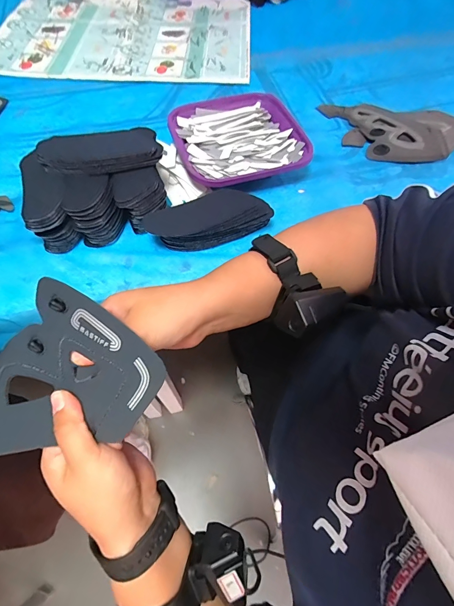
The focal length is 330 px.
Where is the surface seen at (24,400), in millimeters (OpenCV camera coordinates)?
(-153, 74, 245)

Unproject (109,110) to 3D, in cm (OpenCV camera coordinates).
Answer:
(-21.3, -34.7, 58.7)

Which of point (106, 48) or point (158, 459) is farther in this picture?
point (158, 459)

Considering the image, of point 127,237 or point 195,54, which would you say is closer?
point 127,237

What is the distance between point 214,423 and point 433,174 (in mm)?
878

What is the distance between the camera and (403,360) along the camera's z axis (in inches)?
10.99

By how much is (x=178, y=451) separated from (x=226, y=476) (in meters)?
0.164

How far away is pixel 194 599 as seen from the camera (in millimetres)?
249

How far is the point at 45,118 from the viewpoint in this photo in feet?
1.876

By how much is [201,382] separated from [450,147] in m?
0.875

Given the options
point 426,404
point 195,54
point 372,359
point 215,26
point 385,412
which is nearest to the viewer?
point 426,404

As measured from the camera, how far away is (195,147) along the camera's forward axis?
46.8 cm

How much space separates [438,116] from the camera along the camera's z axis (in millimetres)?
583

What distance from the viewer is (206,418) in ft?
3.450

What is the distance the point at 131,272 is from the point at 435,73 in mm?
766

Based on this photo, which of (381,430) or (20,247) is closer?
(381,430)

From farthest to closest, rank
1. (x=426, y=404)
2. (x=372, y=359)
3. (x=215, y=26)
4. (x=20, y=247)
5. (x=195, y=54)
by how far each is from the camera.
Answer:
(x=215, y=26)
(x=195, y=54)
(x=20, y=247)
(x=372, y=359)
(x=426, y=404)

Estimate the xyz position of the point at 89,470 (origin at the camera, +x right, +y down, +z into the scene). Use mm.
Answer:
(-91, 111, 216)

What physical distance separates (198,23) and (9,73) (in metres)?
0.425

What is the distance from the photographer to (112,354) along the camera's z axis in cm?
23.0

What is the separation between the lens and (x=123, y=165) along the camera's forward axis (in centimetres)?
40.0

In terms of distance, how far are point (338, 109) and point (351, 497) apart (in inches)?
24.06

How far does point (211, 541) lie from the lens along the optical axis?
0.832 ft
